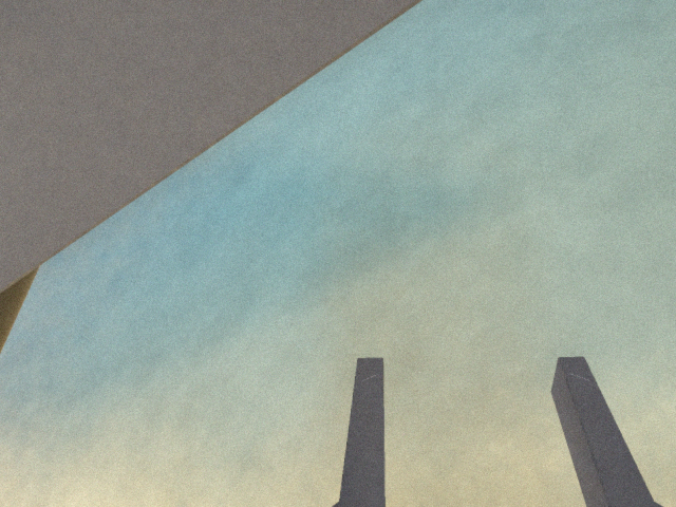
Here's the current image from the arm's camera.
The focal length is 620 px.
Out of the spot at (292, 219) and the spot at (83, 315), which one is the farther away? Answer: spot at (83, 315)
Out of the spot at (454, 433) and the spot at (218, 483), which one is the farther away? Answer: spot at (218, 483)
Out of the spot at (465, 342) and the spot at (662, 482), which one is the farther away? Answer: spot at (465, 342)
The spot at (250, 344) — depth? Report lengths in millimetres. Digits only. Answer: 688
